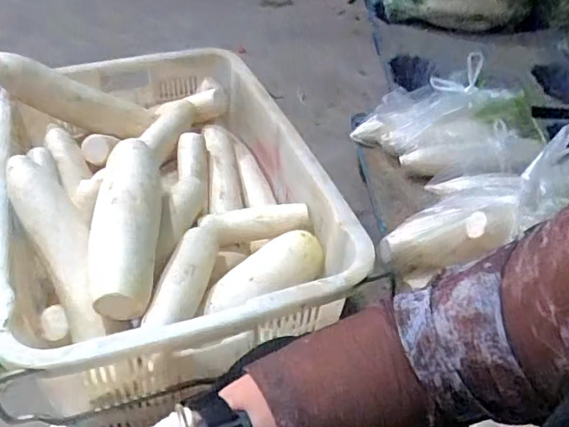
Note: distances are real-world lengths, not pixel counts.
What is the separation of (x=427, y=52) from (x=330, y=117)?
1.024 ft

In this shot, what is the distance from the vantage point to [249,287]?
2.310 feet

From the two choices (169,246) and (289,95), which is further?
(289,95)

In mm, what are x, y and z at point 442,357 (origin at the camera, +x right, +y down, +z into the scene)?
(104, 96, 365)

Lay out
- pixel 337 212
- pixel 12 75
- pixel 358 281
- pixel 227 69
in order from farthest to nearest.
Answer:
1. pixel 227 69
2. pixel 12 75
3. pixel 337 212
4. pixel 358 281

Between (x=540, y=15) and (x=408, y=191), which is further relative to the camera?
(x=540, y=15)

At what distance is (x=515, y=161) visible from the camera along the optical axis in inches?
43.67

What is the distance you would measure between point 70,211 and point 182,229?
170mm

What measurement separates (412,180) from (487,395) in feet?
2.55

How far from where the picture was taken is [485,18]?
148.6 centimetres

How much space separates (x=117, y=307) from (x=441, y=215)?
19.30 inches

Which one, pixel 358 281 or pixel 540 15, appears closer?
pixel 358 281

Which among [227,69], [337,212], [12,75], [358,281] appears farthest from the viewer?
[227,69]

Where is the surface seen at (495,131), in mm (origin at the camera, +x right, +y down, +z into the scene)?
(420, -165, 1094)

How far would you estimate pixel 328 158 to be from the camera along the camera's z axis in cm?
142.7

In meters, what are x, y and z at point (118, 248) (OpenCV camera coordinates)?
(-0.204, 0.043, 0.621)

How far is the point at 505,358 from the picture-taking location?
32.8 centimetres

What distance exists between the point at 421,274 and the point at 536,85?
993 mm

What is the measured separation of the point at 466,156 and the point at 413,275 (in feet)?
1.24

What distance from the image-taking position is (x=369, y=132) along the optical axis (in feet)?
3.84

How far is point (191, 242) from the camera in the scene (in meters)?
0.73

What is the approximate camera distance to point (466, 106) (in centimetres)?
109.8

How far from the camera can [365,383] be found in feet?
1.21
